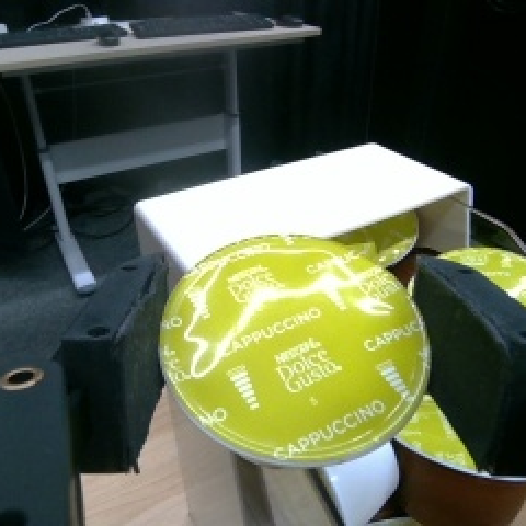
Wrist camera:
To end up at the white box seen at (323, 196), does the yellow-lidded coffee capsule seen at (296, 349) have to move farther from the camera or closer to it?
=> farther
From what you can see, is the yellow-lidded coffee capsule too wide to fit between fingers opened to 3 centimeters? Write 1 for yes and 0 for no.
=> 1
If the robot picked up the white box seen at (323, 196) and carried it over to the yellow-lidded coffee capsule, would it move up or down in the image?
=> down
